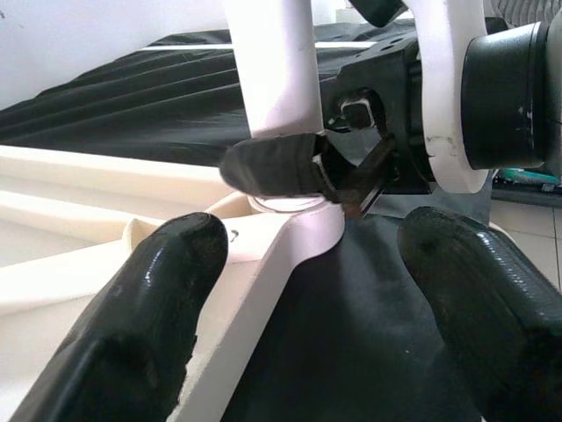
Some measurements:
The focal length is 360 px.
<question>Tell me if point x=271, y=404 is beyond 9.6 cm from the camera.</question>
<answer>yes</answer>
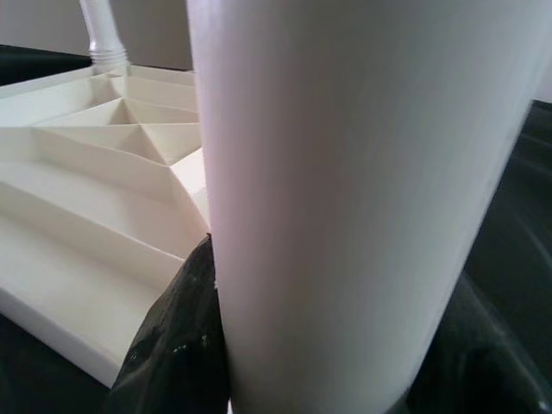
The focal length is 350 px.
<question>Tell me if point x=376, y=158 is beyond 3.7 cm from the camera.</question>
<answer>yes</answer>
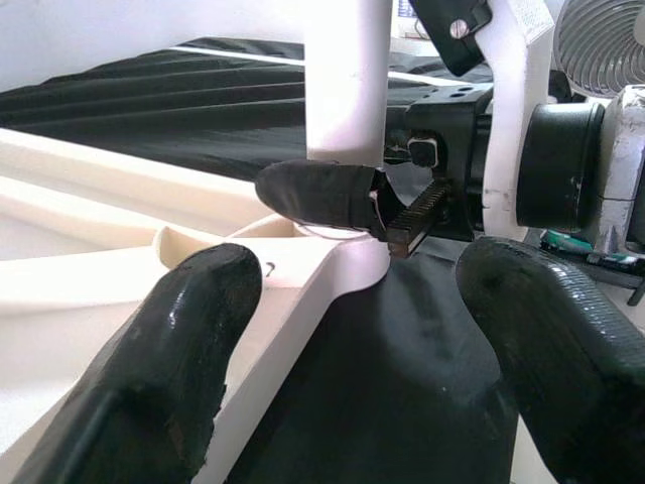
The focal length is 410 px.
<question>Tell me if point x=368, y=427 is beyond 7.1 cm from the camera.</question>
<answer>yes</answer>
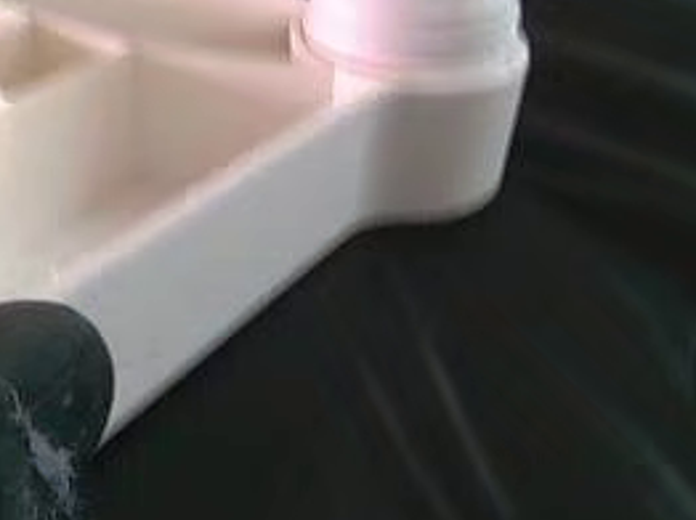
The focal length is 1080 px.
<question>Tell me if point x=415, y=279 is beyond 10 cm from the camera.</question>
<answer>yes</answer>
